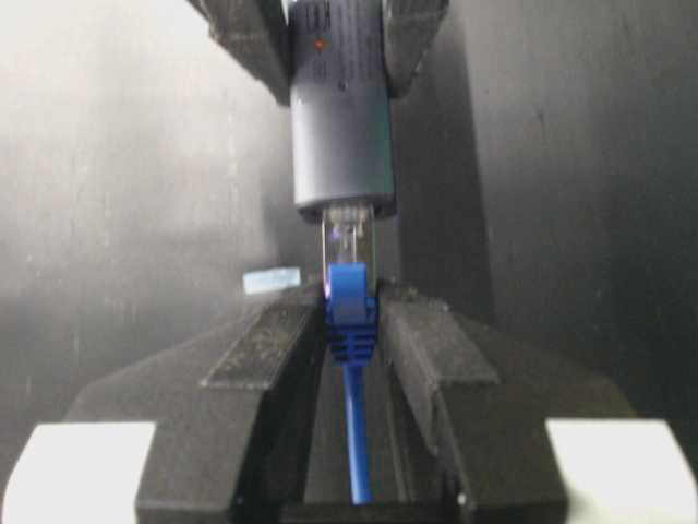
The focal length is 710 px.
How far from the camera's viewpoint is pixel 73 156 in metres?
0.233

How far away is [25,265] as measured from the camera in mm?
225

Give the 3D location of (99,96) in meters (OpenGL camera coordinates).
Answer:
(-0.082, 0.059, -0.237)

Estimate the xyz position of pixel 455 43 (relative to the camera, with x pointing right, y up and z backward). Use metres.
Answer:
(0.036, 0.074, -0.229)

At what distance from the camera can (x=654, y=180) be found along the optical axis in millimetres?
212

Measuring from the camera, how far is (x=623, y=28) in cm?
22.5

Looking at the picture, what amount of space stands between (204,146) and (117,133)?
0.030 m

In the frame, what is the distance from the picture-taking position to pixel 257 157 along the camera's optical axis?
226mm

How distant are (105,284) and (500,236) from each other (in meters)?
0.122

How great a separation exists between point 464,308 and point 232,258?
2.84 inches

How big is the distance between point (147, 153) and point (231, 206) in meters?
0.035

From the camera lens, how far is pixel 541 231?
212 millimetres

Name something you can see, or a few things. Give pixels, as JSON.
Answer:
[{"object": "clear plug", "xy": [349, 234]}, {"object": "LAN cable", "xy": [351, 311]}, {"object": "hub", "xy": [340, 143]}]

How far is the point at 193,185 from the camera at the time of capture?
22.6cm

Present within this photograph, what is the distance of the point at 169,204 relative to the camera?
8.88 inches
